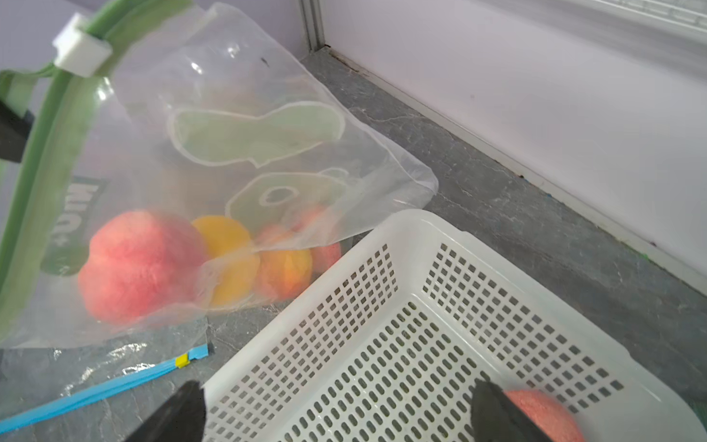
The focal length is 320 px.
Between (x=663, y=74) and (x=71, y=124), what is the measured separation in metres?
0.461

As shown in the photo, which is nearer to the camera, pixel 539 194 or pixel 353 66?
pixel 539 194

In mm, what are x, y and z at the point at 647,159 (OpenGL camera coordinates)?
(313, 62, -367)

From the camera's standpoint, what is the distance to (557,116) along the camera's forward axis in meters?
0.419

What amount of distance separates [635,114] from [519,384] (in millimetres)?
285

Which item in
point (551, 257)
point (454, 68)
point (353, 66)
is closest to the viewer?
point (551, 257)

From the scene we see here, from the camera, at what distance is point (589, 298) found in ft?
1.234

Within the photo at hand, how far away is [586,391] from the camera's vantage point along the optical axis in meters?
0.272

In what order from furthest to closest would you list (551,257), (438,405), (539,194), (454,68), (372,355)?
(454,68), (539,194), (551,257), (372,355), (438,405)

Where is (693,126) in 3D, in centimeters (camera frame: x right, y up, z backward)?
(31.8, 8.3, -32.4)

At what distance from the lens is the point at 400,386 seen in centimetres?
34.0

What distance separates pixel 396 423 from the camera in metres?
0.321

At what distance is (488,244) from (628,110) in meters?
0.191

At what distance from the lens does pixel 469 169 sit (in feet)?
1.596

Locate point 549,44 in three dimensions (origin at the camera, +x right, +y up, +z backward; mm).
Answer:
(221, 187, -382)

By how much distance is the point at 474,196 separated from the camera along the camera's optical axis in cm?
46.0

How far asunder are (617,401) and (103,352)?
20.31 inches

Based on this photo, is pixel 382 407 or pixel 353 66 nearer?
pixel 382 407

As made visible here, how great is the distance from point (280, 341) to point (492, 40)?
16.73 inches

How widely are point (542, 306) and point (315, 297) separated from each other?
0.186m

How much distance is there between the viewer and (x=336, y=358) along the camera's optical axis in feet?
1.126

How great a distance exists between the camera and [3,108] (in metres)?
0.126

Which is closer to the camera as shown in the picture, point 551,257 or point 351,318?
point 351,318
